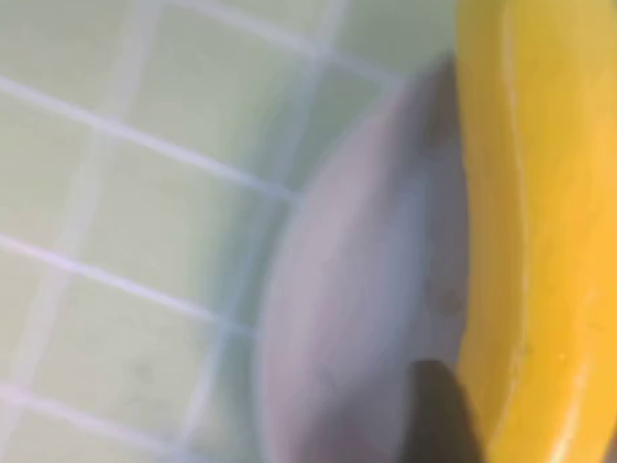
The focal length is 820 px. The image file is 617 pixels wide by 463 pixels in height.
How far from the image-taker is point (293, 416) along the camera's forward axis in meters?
0.209

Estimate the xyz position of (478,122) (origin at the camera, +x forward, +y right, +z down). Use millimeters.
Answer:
(182, 37, -24)

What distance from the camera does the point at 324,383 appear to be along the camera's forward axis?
0.692 feet

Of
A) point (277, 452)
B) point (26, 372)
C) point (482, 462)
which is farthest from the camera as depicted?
point (26, 372)

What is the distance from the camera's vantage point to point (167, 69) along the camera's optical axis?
23.4cm

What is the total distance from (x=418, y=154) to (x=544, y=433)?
0.080 meters

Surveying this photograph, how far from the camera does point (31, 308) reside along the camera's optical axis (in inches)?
9.20

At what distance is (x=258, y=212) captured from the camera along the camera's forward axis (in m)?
0.235

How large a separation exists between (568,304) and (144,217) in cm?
12.1

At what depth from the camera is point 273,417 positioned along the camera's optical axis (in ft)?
0.683

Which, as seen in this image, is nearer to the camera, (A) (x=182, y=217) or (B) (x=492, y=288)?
(B) (x=492, y=288)

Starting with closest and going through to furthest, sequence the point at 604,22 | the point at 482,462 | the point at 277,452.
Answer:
the point at 482,462 → the point at 604,22 → the point at 277,452

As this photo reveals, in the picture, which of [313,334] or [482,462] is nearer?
[482,462]

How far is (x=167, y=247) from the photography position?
0.769 feet

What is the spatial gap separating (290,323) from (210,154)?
5.7 cm

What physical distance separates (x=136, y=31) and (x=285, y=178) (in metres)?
0.058

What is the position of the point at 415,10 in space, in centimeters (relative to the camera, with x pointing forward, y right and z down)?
(23.5, 3.0, -6.2)

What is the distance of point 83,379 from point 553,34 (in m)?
0.154

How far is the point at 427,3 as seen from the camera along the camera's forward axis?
235 mm

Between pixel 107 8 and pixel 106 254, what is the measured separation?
6.8cm

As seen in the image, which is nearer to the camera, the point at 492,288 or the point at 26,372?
the point at 492,288

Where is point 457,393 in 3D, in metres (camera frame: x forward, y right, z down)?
(0.104, 0.019, 0.021)

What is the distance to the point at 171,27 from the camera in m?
0.234
